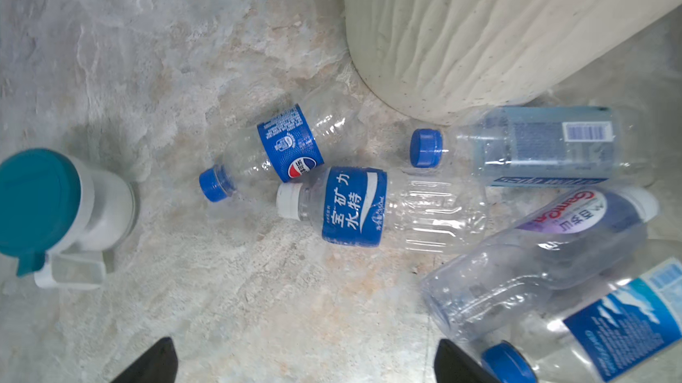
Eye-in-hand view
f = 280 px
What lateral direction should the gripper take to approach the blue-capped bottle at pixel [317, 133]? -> right
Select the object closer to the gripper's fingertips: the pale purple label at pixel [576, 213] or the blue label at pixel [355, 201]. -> the blue label
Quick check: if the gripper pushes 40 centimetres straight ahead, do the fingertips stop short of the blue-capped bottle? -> nope
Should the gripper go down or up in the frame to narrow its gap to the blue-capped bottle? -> up
